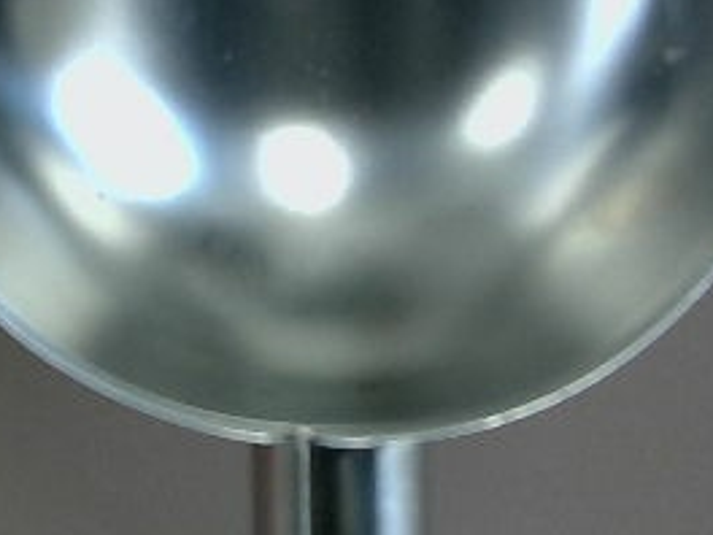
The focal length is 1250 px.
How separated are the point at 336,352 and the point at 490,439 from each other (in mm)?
108

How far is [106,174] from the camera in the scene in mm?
122

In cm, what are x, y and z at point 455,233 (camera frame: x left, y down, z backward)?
(-1.0, -0.3, -12.6)

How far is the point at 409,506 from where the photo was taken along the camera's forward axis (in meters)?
0.111

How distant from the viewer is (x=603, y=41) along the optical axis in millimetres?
131

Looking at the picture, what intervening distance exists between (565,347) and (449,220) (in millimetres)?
16

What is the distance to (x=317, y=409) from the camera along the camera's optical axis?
114 mm

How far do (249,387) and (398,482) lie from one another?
0.016 meters

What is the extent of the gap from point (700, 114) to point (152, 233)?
2.25 inches

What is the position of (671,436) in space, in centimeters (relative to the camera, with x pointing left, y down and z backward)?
(-5.4, 2.9, -22.7)

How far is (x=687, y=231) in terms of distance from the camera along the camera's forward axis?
12.9cm

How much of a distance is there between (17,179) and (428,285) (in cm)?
4.2

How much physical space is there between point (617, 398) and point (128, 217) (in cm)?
12.5

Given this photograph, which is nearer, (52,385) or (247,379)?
(247,379)

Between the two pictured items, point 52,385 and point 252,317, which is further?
point 52,385

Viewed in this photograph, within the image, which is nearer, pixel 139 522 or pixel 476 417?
pixel 476 417

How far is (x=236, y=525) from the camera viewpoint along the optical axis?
0.727 ft

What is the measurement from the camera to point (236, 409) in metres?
0.112

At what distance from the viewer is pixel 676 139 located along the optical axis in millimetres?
130

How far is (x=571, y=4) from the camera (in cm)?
13.1

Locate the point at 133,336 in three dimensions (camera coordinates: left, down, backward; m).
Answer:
(0.021, 0.007, -0.117)
